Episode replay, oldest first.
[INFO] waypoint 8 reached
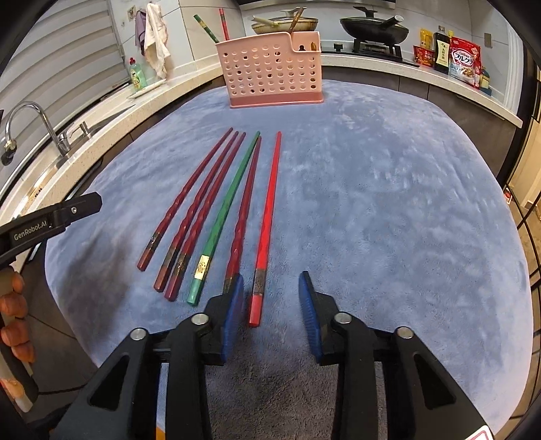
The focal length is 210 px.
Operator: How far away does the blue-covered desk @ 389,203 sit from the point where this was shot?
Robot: 16.9cm
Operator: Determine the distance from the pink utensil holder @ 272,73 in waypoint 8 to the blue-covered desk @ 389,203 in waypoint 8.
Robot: 29.9cm
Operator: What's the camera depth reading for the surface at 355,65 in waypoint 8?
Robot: 51.1cm
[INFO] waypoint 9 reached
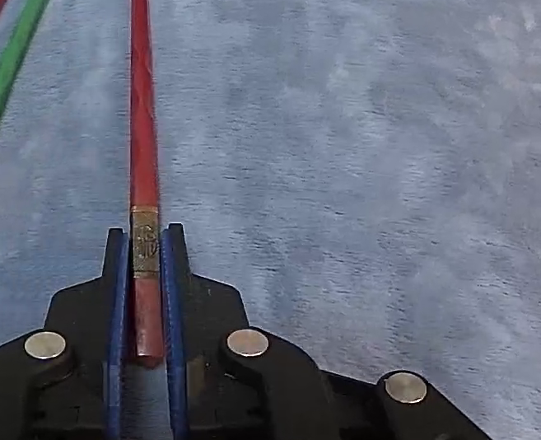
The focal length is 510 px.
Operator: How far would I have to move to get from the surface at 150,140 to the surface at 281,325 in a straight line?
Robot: 6.2cm
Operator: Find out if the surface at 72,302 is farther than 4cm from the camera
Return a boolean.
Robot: True
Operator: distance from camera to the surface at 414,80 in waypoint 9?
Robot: 16.1cm
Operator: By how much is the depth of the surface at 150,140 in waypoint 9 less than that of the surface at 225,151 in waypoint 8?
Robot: 11.1cm
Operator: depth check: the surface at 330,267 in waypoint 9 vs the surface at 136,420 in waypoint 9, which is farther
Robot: The surface at 330,267 in waypoint 9
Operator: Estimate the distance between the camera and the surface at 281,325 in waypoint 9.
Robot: 12.1cm
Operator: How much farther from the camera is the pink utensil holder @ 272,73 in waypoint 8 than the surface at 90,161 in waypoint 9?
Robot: 15.8cm
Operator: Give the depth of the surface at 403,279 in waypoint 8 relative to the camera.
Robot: 12.6cm
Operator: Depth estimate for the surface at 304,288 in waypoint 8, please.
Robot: 10.9cm
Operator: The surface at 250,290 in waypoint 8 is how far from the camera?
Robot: 14.0cm
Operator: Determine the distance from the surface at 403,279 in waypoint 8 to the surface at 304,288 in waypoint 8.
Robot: 7.8cm
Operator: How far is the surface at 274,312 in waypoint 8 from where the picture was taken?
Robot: 12.8cm
